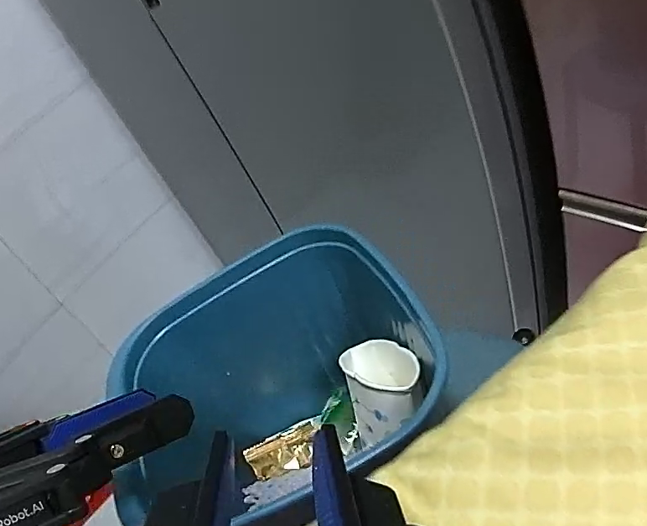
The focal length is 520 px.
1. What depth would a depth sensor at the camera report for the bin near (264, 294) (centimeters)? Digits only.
38.1
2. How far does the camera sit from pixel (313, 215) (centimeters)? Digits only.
91.0
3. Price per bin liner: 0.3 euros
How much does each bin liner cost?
Each bin liner costs 0.3 euros.
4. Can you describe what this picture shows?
A robot gripper is held over a blue bin containing a paper cup and some shiny wrapping, with a grey cabinet or appliance behind it, pale tiles to the left and yellow quilted fabric to the right.
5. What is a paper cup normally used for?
Holding drinks.
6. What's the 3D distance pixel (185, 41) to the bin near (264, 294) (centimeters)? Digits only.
55.3
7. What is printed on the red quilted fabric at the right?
The quilted fabric is yellow, with a grid pattern.
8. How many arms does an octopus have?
Eight arms.
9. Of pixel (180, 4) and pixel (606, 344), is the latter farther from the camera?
No.
